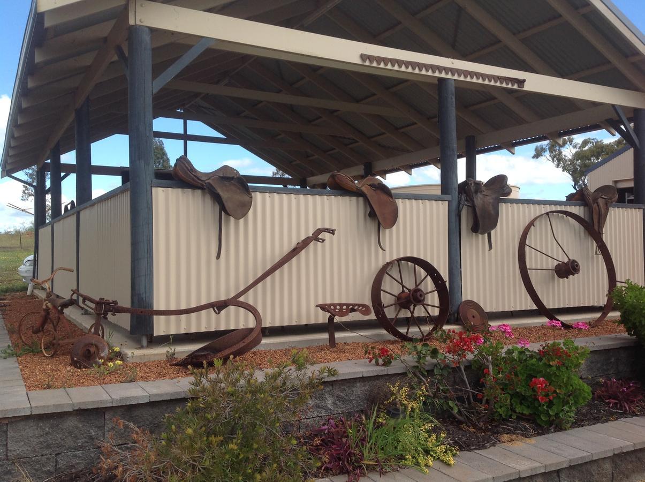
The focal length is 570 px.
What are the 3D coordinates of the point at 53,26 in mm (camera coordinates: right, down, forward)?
(-2555, -2035, 5414)

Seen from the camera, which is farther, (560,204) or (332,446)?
(560,204)

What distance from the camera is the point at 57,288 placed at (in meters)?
10.6

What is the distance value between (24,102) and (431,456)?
761cm

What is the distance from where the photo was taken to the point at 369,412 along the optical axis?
14.0 feet

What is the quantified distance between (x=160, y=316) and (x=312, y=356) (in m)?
1.43

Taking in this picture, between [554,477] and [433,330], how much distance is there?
99.8 inches

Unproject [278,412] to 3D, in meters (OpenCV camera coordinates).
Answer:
(-0.26, 0.99, 3.30)

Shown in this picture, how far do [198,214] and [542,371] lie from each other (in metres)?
3.29

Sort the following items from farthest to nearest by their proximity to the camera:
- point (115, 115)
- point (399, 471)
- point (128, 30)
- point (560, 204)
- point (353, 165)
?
point (353, 165)
point (115, 115)
point (560, 204)
point (128, 30)
point (399, 471)

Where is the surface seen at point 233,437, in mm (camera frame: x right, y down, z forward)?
(-486, 1070, 3104)

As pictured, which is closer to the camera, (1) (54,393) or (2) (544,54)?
(1) (54,393)

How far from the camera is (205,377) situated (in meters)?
3.28

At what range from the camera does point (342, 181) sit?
6156 mm

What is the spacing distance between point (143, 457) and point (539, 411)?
10.0 ft

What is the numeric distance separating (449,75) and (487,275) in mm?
2525

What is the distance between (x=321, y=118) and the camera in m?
13.8

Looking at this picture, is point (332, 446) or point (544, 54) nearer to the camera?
point (332, 446)

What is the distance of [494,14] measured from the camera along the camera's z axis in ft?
27.0

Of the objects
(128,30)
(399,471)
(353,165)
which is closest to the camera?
(399,471)

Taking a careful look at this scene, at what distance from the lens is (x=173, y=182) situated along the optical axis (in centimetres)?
523

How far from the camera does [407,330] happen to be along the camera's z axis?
250 inches

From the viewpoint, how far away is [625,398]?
5270mm
